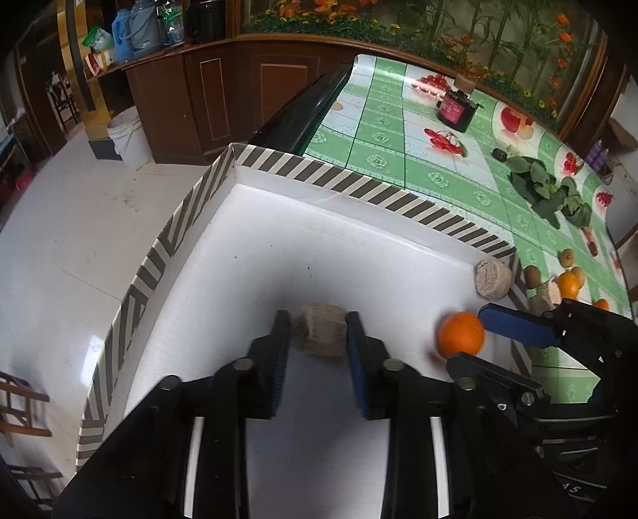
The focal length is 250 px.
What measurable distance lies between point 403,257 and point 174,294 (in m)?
0.15

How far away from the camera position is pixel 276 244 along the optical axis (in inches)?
5.91

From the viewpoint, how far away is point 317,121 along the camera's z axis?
0.24 meters

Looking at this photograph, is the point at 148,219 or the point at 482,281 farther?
the point at 148,219

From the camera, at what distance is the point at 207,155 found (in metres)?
1.25

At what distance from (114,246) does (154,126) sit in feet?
2.32

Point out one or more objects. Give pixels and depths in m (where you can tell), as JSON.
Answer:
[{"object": "white bucket", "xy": [130, 138], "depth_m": 1.058}, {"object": "pale tiled floor", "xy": [68, 240]}]

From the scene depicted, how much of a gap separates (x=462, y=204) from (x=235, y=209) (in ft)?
0.69

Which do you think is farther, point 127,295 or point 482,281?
point 482,281

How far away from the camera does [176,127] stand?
3.405 feet

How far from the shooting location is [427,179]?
22.2 cm

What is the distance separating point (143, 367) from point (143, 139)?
1651mm

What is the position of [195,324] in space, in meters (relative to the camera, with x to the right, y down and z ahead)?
(-0.065, 0.034, 0.118)

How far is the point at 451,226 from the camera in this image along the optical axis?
0.15 meters

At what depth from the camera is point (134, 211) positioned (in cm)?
107.8

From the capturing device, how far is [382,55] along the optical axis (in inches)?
28.42

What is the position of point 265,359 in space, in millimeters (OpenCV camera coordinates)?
(-18, 35, 82)

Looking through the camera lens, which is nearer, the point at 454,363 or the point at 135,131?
the point at 454,363
